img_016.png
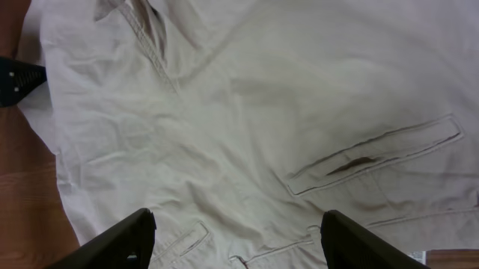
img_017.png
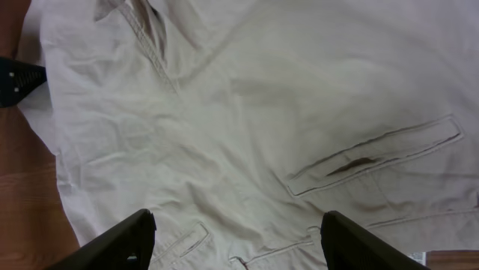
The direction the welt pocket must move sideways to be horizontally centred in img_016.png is left.
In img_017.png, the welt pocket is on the right.
